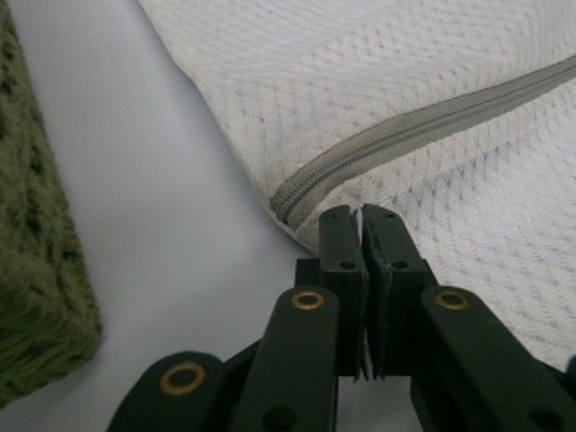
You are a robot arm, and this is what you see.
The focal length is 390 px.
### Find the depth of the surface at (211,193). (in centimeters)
Around 13.4 cm

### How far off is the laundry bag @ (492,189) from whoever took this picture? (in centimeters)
Around 12.2 cm

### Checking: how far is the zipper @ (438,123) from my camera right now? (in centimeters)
Around 12.9 cm

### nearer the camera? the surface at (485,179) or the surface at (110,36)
The surface at (485,179)

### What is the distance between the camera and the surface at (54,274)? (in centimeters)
Around 9.6 cm

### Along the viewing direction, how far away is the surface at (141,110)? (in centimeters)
Around 15.5 cm

